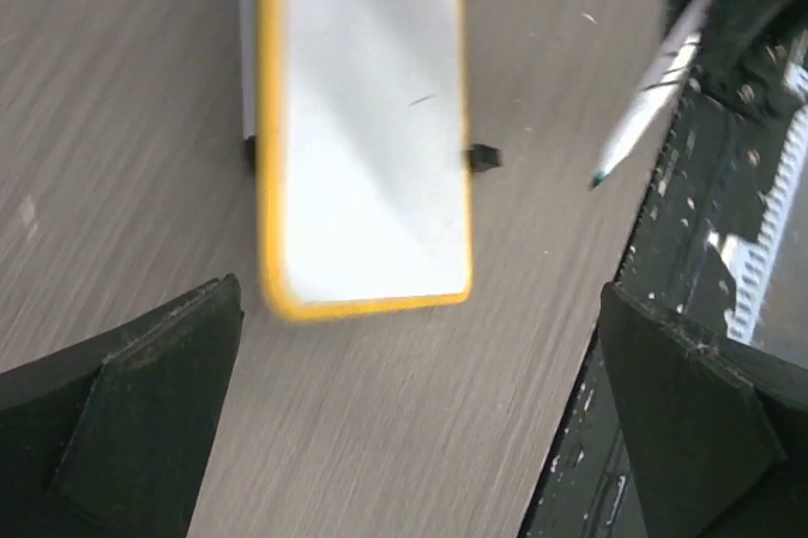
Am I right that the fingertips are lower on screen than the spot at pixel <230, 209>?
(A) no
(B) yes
B
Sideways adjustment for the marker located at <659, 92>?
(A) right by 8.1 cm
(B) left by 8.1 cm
A
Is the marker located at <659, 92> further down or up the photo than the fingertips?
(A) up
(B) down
A
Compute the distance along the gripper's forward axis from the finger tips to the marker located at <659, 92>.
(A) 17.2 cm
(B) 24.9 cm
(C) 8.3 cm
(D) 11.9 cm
C
